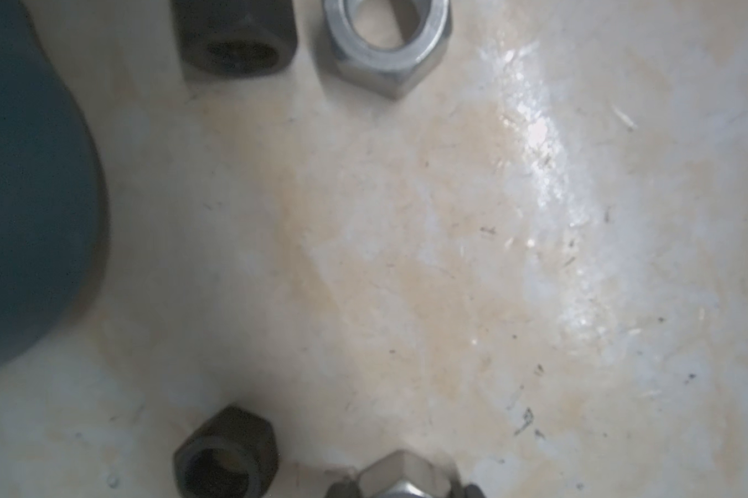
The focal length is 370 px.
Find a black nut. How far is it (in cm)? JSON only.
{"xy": [234, 15], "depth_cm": 6.4}
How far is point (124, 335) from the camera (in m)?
0.09
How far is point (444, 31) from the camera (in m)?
0.07
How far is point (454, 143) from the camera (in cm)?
8.4
